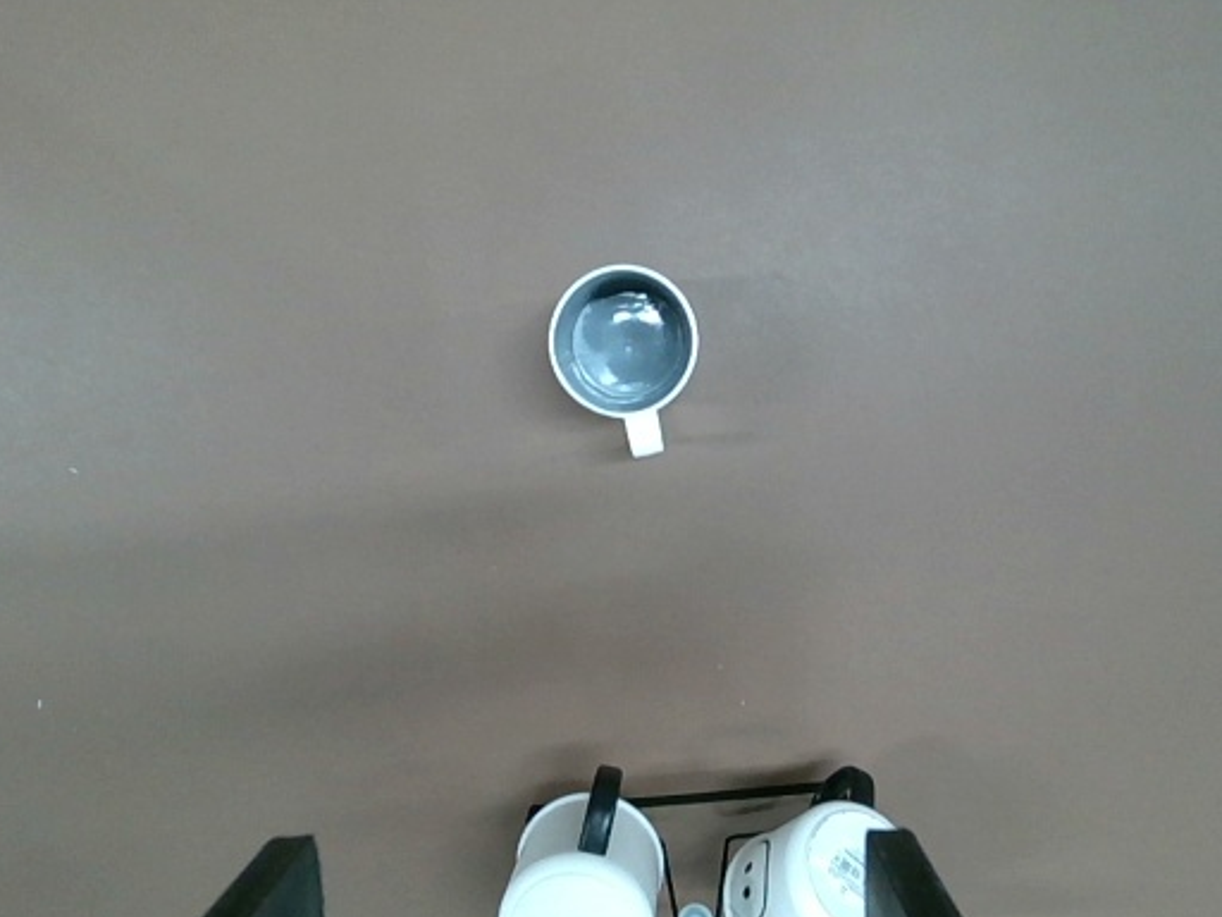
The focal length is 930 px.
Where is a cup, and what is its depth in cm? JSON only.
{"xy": [583, 891], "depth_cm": 50.1}
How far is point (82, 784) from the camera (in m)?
0.659
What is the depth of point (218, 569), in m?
0.630
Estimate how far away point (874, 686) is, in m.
0.635
